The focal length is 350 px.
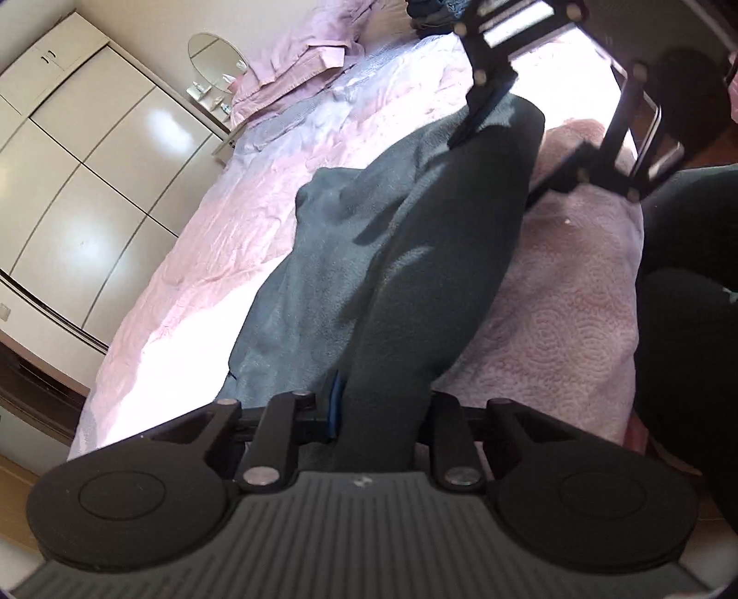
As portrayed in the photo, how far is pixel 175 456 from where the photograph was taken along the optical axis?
6.2 centimetres

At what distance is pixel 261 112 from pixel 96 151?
1513mm

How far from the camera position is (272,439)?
0.075m

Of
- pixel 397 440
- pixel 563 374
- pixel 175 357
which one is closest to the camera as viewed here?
pixel 397 440

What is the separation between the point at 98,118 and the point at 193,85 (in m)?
0.761

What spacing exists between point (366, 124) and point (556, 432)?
1.670 feet

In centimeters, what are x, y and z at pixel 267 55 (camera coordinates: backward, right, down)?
(-108.7, -37.3, -97.5)

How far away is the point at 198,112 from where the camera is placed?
83.66 inches

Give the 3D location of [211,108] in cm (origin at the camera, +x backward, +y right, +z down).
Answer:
(-205.2, -108.6, -138.6)

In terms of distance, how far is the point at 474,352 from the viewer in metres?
0.169

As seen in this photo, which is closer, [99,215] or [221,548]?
[221,548]

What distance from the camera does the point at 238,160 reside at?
1.231 m

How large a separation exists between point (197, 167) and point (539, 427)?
2615mm

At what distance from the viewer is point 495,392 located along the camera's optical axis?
0.151m

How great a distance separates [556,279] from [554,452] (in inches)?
4.74

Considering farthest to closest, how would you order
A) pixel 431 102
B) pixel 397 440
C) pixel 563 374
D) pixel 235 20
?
pixel 235 20 > pixel 431 102 > pixel 563 374 > pixel 397 440

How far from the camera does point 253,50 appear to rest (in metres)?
1.602

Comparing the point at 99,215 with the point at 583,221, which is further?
the point at 99,215

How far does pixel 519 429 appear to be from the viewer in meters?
0.074

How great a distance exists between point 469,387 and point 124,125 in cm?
275.7

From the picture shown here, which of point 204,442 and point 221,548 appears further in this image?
point 204,442

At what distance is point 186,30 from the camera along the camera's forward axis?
1529 millimetres

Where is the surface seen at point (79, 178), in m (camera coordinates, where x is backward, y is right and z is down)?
(-1.624, -1.885, -0.814)
